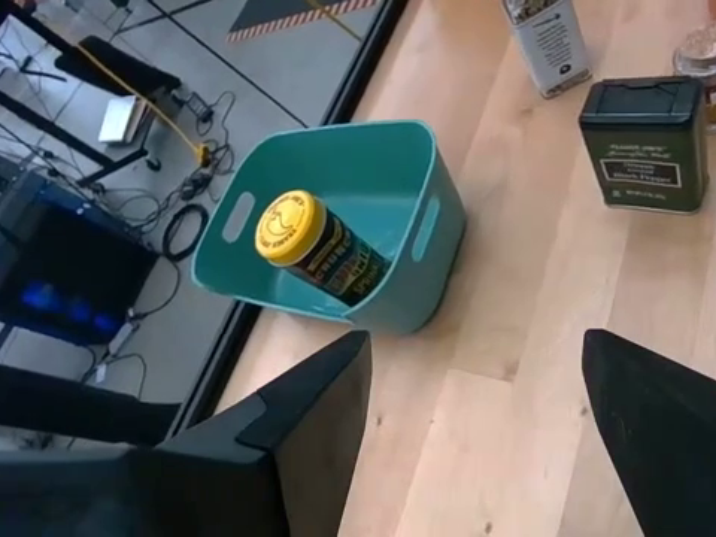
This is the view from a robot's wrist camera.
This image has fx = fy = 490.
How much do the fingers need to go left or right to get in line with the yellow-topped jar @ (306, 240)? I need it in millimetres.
83 millimetres to the left
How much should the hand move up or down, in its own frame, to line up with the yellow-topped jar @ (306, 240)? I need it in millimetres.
26 millimetres down
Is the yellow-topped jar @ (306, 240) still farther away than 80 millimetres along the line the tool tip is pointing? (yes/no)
yes
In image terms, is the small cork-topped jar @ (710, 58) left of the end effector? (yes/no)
no
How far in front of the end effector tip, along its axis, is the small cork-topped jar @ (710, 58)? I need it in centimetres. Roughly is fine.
about 20 centimetres
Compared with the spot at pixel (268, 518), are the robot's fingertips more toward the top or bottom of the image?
top
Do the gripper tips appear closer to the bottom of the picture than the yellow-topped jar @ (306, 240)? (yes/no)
yes
